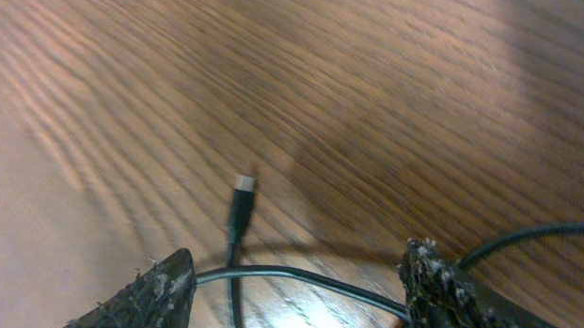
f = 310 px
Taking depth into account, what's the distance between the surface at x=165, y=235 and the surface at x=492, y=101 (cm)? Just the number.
16.8
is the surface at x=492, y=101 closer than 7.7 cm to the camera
No
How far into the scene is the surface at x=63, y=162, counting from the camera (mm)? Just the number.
195
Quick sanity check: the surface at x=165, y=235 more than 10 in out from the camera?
No
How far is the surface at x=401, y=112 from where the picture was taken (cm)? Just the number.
13.5
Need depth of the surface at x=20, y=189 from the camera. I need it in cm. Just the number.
20.4
